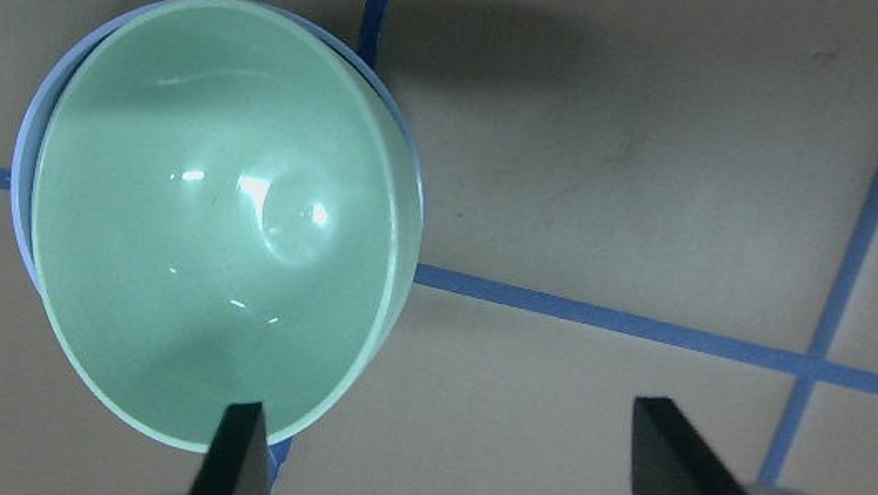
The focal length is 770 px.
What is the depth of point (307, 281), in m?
0.331
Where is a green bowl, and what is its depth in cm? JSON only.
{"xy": [218, 218], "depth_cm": 33.8}
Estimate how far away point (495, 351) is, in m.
0.360
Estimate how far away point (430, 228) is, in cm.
35.1
